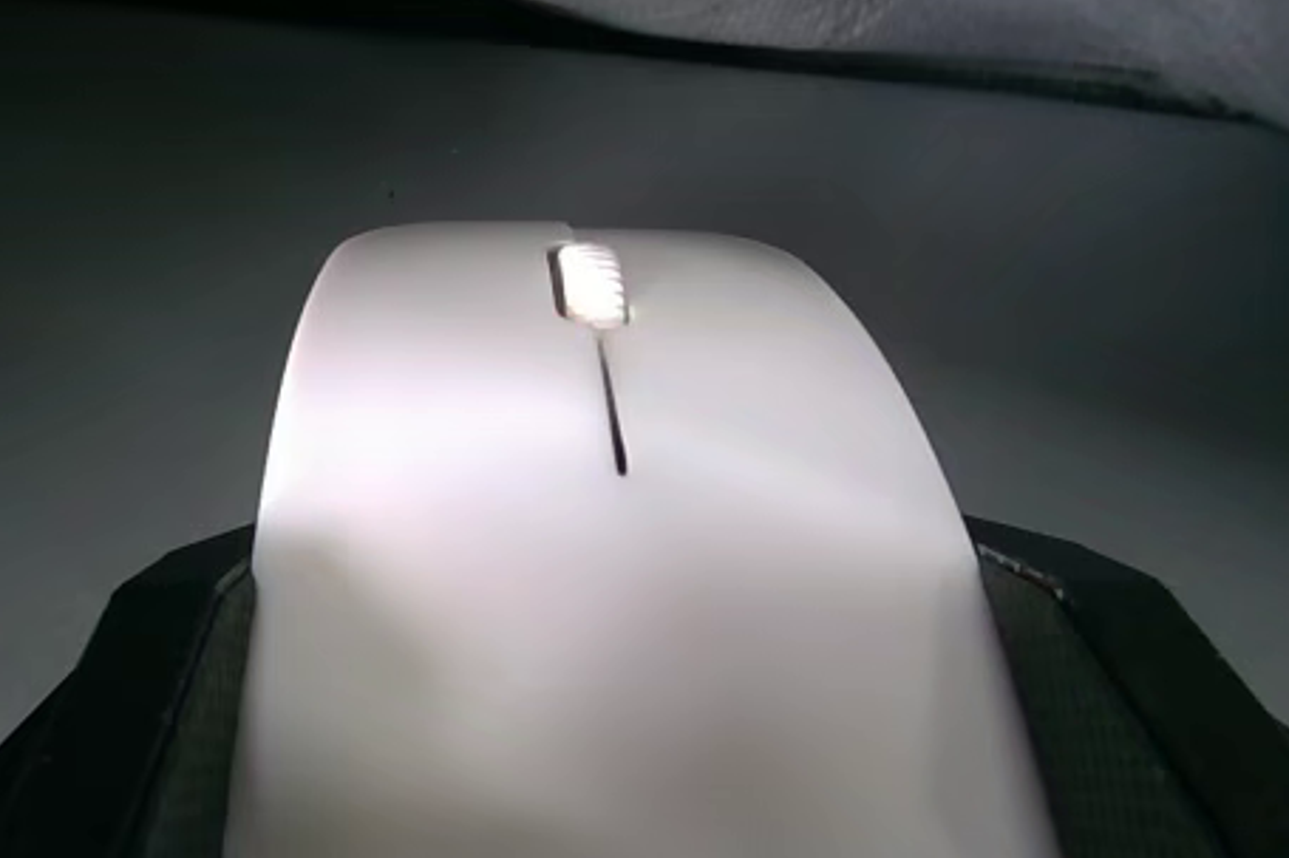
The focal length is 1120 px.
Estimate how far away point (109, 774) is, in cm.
6.5
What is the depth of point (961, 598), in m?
0.086
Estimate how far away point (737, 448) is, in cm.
9.2
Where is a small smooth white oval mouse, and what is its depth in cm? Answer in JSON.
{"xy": [638, 822], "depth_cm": 7.3}
